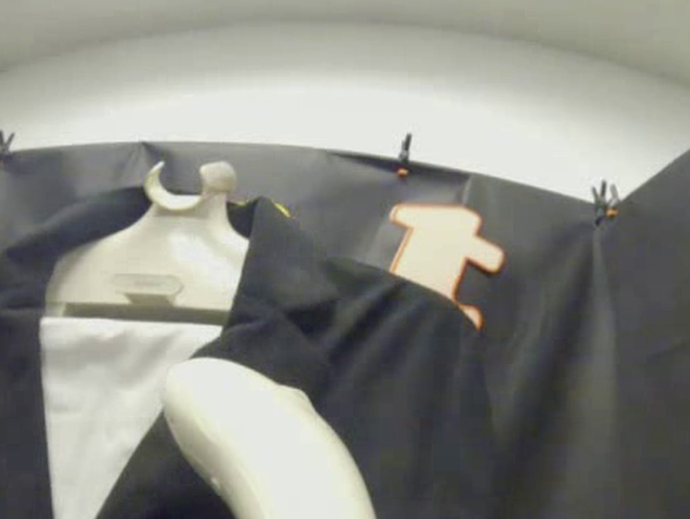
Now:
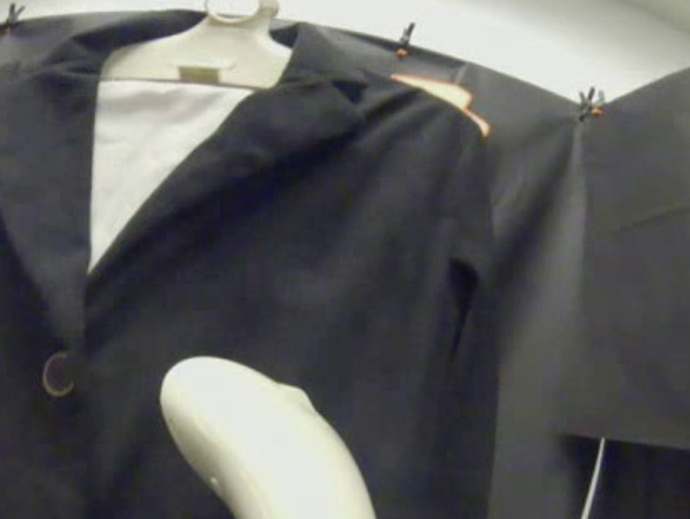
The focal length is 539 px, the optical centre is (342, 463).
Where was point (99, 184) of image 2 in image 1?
[57, 472]
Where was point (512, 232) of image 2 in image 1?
[540, 371]
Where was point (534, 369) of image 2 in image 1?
out of view
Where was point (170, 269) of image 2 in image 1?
out of view
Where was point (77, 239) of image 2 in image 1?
out of view
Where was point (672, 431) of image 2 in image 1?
out of view
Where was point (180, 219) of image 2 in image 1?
out of view
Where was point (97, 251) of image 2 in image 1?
out of view
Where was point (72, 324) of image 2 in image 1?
out of view
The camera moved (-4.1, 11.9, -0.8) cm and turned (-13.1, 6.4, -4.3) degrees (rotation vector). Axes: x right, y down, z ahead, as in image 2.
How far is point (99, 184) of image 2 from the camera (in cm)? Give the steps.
In image 1: (57, 472)
Lens distortion: too large to triangulate
Depth by eye ≈ 25.2 cm
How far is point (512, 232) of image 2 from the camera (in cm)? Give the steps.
In image 1: (540, 371)
Lens distortion: too large to triangulate
Depth by eye ≈ 78.4 cm
